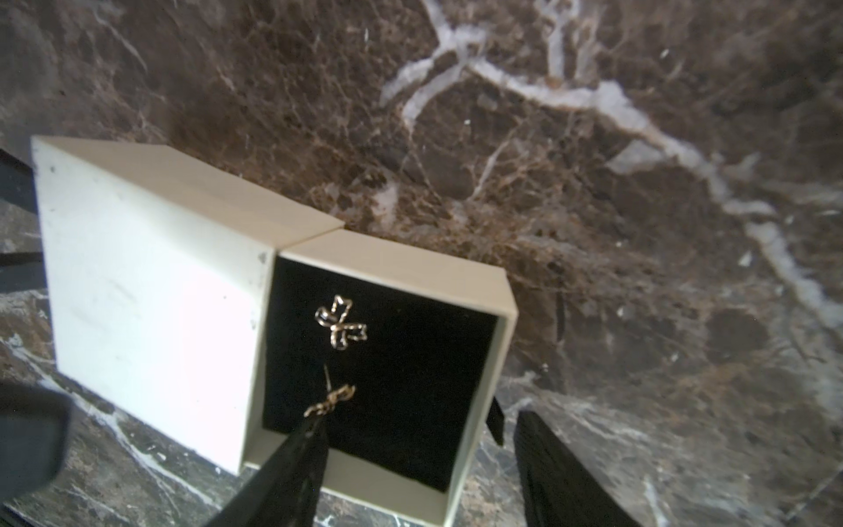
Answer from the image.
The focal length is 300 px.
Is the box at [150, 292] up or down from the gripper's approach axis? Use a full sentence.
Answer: For pointing at the box at [150, 292], the required vertical shift in the gripper's own frame is up.
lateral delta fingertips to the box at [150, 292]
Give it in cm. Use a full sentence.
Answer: For the fingers to line up with the box at [150, 292], the hand should shift 7.8 cm left.
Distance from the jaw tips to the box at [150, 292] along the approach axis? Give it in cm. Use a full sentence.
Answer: The forward distance from the fingertips along the tool axis to the box at [150, 292] is 0.9 cm.
